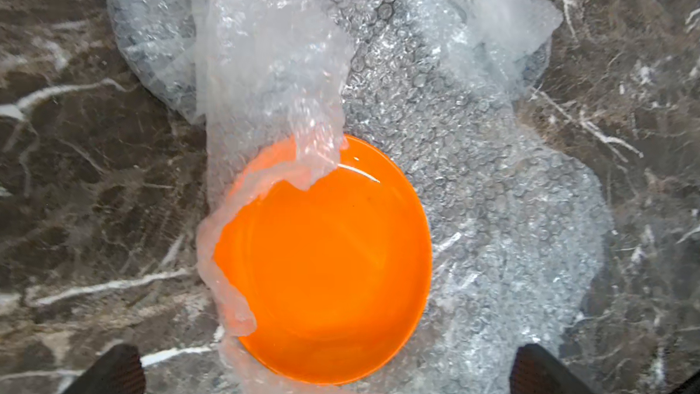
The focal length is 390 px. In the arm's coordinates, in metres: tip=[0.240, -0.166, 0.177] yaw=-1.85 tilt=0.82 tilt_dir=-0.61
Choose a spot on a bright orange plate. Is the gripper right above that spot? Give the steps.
Bright orange plate: at (327, 263)
Where the gripper would land: (240, 312)
Offset right in the picture ~ 0.059 m
Offset up in the picture ~ 0.027 m
Picture right, in the arm's axes = (cos(yaw), sin(yaw)) = (cos(-1.85), sin(-1.85)) = (-0.276, -0.961)
Picture up, in the arm's axes = (-sin(yaw), cos(yaw)) = (0.961, -0.276)
Move = offset right * picture right + offset up * picture up = 0.059 * (-0.276, -0.961) + 0.027 * (0.961, -0.276) = (0.010, -0.064) m
New position = tip + move = (0.240, -0.166) + (0.010, -0.064) = (0.250, -0.230) m
Distance to move = sqrt(0.010**2 + (-0.064)**2) = 0.065 m
Lined up (within 0.02 m)? 0.065 >= 0.02, so no
